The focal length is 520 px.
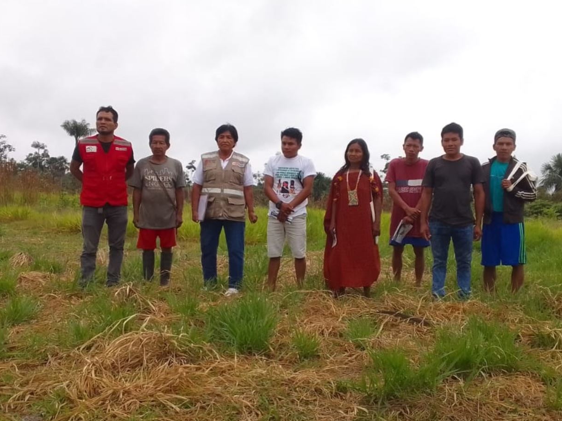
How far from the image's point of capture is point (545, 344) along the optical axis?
3284 mm

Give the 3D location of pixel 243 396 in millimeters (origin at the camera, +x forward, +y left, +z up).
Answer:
(2405, 178, -880)

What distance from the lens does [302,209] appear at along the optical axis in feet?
14.8

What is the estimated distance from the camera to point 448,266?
647 cm

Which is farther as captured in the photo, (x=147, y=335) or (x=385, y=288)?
(x=385, y=288)

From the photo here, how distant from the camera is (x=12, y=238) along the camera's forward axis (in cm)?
810

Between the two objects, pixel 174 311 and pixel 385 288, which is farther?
pixel 385 288

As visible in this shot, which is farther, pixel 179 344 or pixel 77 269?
pixel 77 269

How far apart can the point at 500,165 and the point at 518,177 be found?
24 centimetres

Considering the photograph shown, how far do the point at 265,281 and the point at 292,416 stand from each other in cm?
262

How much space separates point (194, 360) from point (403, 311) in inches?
67.1

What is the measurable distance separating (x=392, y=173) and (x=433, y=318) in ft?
5.56

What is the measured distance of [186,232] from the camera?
880 cm

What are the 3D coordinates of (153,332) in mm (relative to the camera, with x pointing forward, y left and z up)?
(2981, 736, -712)

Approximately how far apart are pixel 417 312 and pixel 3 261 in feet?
14.7

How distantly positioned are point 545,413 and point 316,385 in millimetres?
1089

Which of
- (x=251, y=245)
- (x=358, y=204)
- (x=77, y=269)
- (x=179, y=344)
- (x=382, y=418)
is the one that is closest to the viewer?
(x=382, y=418)

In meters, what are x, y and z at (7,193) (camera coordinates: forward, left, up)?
(11.70, 6.12, 0.37)

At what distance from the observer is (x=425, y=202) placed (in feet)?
14.6

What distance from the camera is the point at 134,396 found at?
238cm

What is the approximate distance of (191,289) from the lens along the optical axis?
434cm

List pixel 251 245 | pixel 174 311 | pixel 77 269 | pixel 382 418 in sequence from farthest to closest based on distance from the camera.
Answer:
pixel 251 245 → pixel 77 269 → pixel 174 311 → pixel 382 418

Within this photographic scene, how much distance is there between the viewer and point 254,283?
4603 millimetres
